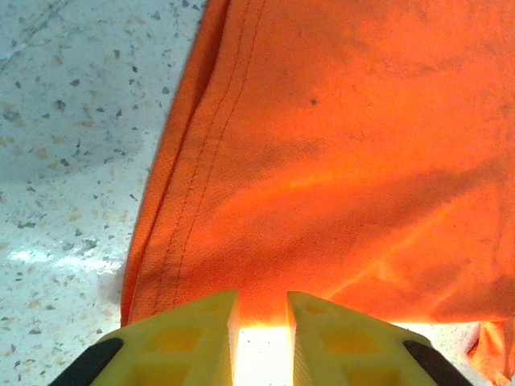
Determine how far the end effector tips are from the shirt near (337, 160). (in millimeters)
That's about 101 mm.

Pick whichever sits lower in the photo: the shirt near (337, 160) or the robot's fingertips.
In the photo, the robot's fingertips appear lower than the shirt near (337, 160).

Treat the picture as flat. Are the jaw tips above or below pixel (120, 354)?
The jaw tips appear above pixel (120, 354) in the picture.

